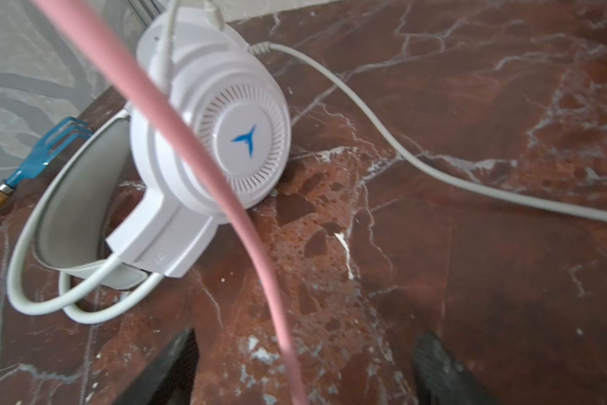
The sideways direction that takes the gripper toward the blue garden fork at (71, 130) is left.
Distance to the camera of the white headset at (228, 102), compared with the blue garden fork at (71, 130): closer.
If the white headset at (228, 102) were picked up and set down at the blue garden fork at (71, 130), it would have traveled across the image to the left.
